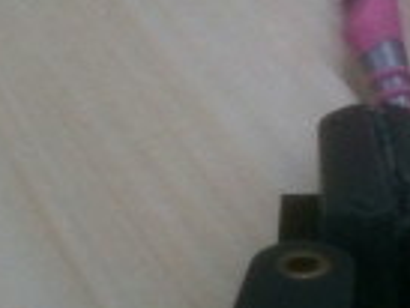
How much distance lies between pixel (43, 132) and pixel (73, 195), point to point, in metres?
Approximately 0.015 m

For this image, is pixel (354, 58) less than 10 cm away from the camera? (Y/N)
N

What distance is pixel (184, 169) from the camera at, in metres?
Approximately 0.129 m

